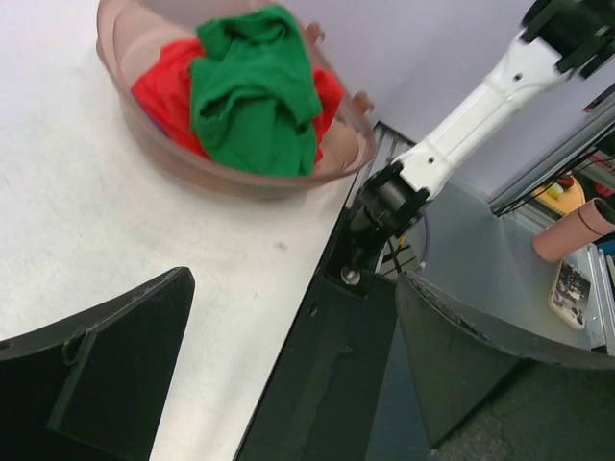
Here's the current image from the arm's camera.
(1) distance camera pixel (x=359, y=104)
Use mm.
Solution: The depth is 586 mm.
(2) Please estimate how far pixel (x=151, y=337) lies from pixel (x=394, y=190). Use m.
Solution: approx 0.395 m
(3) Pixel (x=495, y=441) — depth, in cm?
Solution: Roughly 7.2 cm from the viewpoint.
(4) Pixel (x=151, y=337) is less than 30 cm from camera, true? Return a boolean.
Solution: true
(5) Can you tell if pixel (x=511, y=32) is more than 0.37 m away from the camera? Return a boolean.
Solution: true
